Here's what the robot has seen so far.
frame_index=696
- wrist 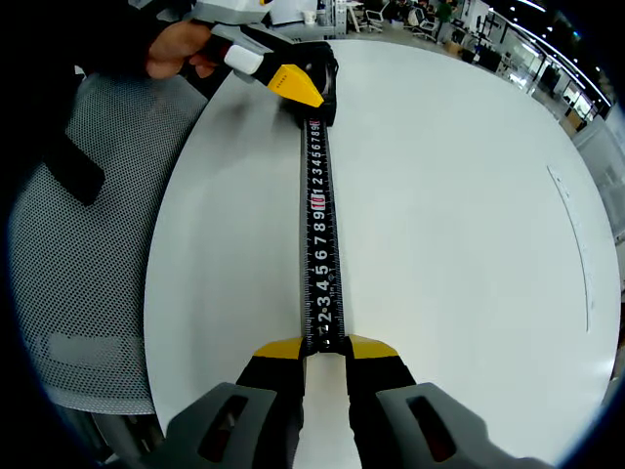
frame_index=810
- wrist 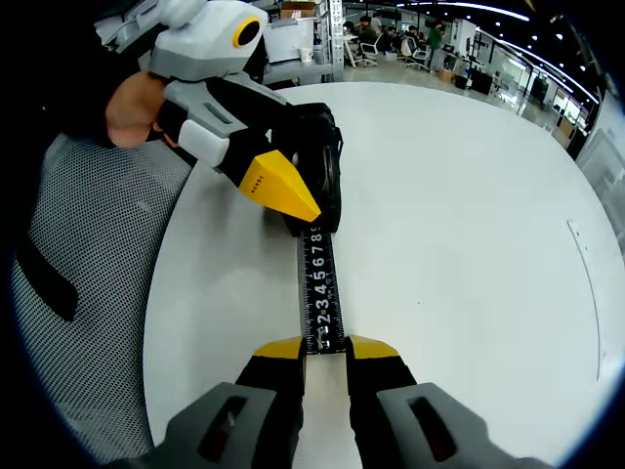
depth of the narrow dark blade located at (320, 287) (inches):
5.2
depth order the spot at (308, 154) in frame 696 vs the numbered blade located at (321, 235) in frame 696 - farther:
spot at (308, 154) in frame 696
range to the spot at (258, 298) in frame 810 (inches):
5.7
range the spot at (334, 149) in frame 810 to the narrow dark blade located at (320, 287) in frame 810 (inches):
3.5
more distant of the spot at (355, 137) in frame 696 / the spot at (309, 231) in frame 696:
spot at (355, 137) in frame 696
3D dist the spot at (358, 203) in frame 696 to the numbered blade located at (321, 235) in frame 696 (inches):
1.8
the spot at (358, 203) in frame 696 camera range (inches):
6.3
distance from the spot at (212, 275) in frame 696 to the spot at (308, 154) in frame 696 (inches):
4.9
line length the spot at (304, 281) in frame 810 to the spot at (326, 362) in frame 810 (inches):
2.2
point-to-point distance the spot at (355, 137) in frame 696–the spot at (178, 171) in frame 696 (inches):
8.0
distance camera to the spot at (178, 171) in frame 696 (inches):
7.6
